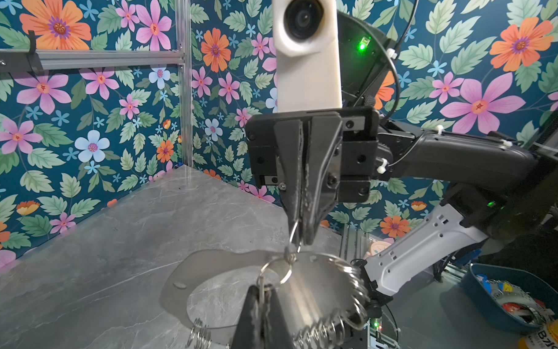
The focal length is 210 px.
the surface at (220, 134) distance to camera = 82.4 cm
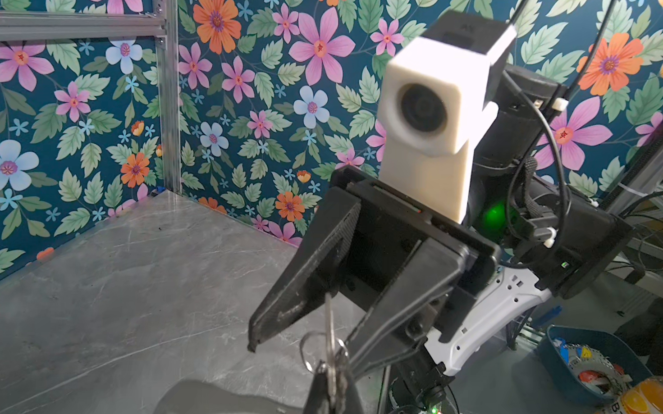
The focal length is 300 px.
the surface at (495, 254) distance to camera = 14.8 cm
